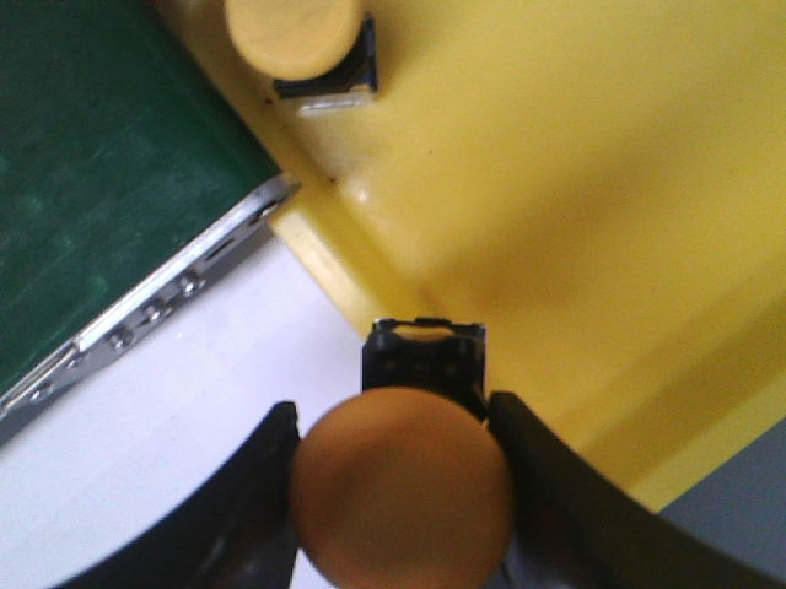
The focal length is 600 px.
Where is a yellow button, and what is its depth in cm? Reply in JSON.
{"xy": [292, 39], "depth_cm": 17.1}
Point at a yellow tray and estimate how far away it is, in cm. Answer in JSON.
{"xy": [560, 174], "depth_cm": 24.8}
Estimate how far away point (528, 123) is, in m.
0.246
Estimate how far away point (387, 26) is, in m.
0.243
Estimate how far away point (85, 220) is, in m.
0.184
